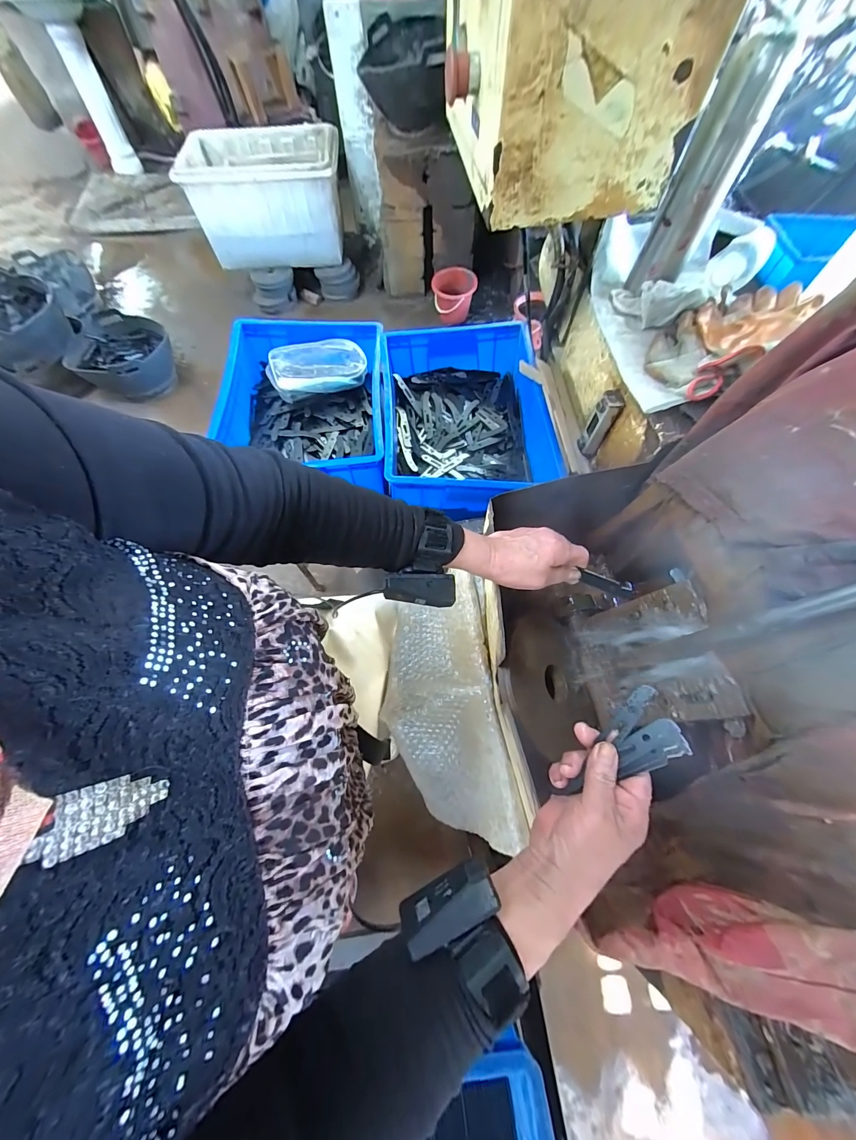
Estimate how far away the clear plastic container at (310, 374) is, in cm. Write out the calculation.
Endpoints: (267, 378), (366, 356)
Physical size ≈ 21.3 cm
Size in pixels = √((366 - 267)² + (378 - 356)²) = 101 px
Focal length ≈ 370 px
Depth = focal length · physical size / size in pixels = 370 · 21.3 / 101 = 78.0 cm
